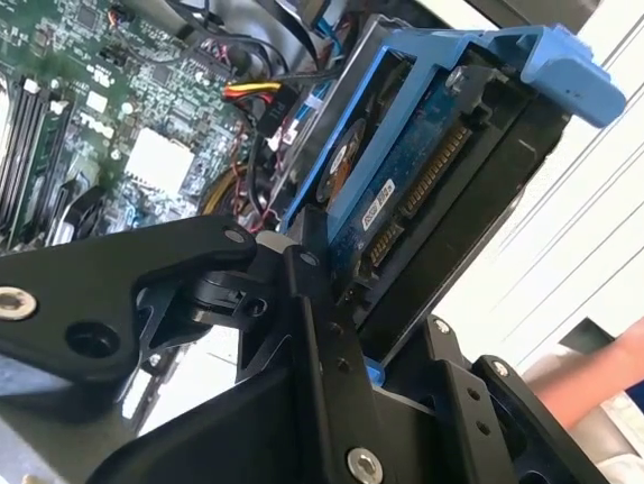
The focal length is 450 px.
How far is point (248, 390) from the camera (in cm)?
7.7
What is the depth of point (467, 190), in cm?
10.1
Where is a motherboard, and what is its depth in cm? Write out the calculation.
Position in the image: (120, 115)
Opposite edges: (6, 125), (239, 123)
Span in pixels = sqrt((239 - 6)^2 + (125 - 123)^2) = 233 px
Real span: about 18.4 cm
Distance = focal length * real span / span in pixels = 450 * 18.4 / 233 = 35.5 cm
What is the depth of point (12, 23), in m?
0.321
